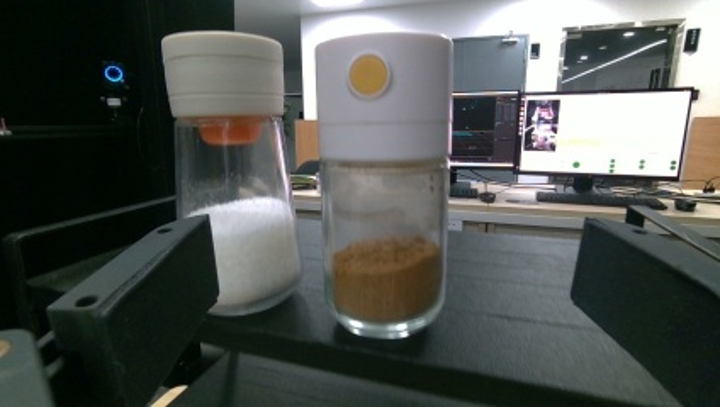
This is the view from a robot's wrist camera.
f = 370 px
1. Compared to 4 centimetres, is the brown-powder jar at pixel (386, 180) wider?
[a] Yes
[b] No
a
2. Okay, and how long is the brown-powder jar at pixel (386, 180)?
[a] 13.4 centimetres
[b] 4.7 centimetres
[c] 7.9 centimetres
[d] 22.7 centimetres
a
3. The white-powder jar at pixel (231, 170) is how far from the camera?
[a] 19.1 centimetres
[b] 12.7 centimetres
a
